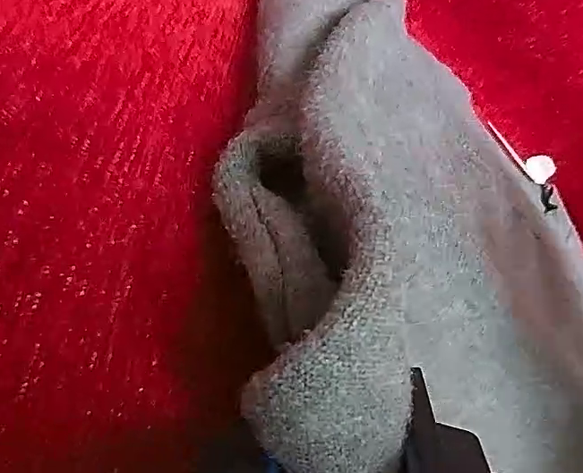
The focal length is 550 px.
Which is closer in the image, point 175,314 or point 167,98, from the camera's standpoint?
point 175,314

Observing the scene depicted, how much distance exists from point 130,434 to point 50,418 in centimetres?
1.6

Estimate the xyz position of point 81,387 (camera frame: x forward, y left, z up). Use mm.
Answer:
(99, 41, -29)

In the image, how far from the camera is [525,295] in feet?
0.688

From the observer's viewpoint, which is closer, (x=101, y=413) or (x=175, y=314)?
(x=101, y=413)

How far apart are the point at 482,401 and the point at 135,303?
0.406 ft

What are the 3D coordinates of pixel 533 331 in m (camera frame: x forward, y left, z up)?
(0.198, -0.093, -0.037)

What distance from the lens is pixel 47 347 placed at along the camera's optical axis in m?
0.098

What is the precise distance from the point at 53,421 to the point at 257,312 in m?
0.058

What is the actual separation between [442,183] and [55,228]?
13.9 cm

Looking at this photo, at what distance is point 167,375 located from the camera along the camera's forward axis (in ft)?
0.368

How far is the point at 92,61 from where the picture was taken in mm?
140

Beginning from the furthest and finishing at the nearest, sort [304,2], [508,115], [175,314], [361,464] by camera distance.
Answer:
[508,115], [304,2], [175,314], [361,464]

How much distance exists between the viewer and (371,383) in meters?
0.093

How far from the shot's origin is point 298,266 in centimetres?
12.6

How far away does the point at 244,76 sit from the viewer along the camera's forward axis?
0.181 meters

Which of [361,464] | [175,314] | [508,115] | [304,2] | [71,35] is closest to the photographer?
[361,464]

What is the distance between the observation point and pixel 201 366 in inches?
4.68

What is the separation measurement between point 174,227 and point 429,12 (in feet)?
1.087

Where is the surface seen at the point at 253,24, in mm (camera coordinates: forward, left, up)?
(204, 16, 82)

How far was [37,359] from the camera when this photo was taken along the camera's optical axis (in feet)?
0.314

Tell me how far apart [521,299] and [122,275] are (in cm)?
15.5

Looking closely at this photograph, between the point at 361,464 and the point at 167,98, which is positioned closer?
the point at 361,464
